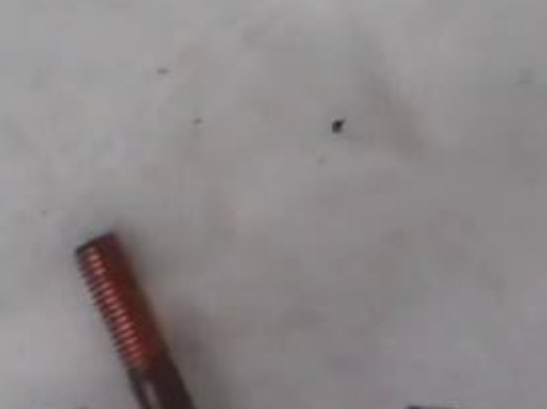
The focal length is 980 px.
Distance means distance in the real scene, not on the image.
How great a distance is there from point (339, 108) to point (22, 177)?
0.220 feet

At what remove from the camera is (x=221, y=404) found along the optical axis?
8.08 inches

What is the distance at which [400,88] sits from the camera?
211 millimetres

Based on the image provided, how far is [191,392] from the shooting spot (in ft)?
0.668

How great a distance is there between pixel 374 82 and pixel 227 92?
3.2 cm

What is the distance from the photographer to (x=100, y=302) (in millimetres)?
194

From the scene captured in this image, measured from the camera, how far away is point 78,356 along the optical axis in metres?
0.198

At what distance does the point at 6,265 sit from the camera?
0.194 metres

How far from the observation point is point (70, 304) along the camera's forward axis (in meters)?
0.197

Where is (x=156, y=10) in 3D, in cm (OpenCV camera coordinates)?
(-2.4, -3.9, 19.9)

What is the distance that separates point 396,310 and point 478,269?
2.1 centimetres

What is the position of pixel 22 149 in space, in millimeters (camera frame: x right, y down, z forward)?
(-50, -11, 194)

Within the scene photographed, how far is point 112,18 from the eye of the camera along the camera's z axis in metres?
0.197

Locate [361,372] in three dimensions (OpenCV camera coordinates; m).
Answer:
(0.019, 0.036, 0.212)

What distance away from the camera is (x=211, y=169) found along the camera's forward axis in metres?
0.203

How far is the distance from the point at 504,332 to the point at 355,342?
0.113ft

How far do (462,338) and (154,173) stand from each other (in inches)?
3.03

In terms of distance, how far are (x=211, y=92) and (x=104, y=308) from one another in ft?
0.162
